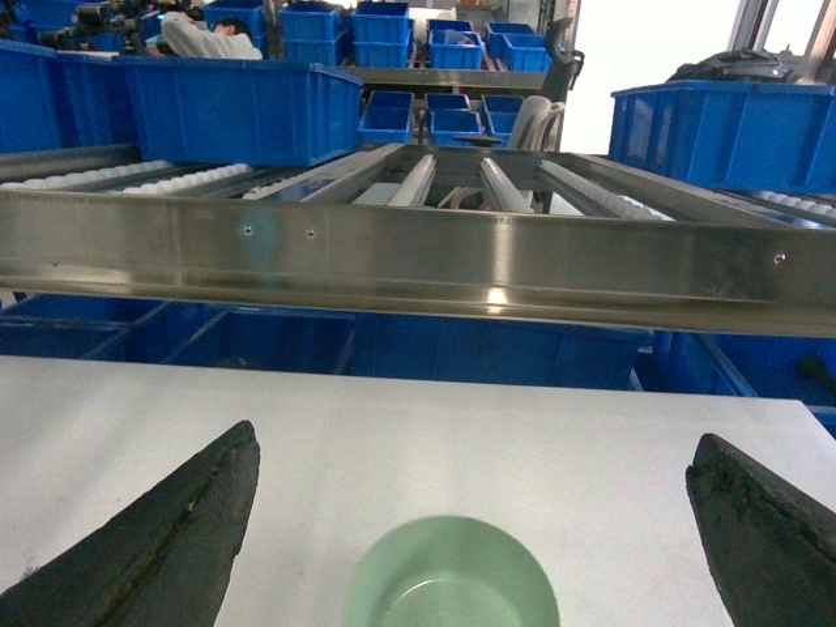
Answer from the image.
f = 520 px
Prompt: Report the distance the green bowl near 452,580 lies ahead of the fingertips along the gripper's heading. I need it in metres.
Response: Roughly 0.145 metres

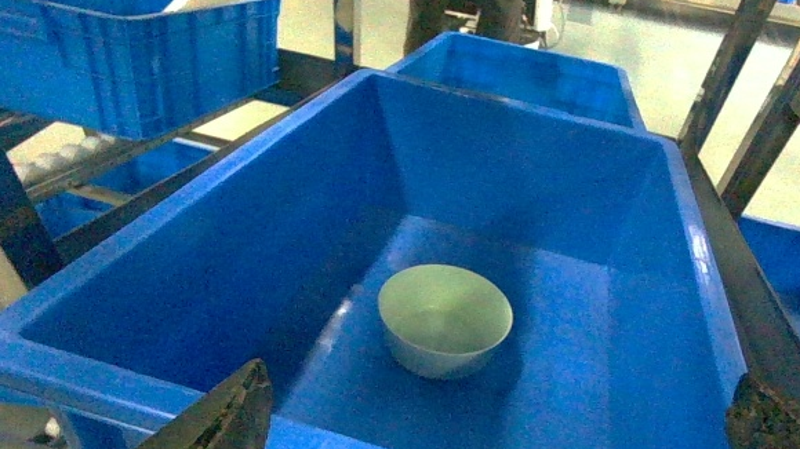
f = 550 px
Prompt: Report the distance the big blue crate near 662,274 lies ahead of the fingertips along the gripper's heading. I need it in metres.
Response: Roughly 0.316 metres

